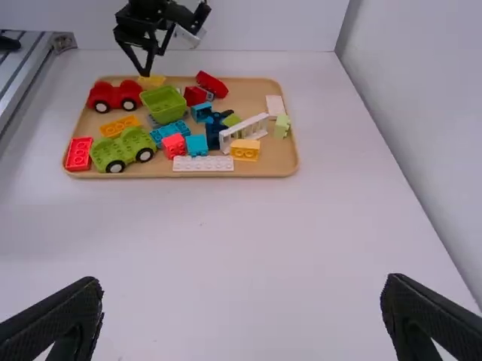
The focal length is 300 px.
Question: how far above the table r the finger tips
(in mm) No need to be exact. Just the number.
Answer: 273

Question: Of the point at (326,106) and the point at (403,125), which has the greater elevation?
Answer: point at (403,125)

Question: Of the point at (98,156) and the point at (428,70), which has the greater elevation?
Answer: point at (428,70)

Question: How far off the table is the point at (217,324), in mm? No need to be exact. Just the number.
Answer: 0

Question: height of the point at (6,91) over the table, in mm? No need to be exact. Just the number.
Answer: 34

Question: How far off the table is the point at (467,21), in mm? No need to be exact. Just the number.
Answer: 211

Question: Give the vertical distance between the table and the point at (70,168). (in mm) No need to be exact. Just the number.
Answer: 15

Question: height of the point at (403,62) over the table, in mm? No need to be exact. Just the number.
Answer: 106

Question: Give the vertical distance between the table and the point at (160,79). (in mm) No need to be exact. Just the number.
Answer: 24

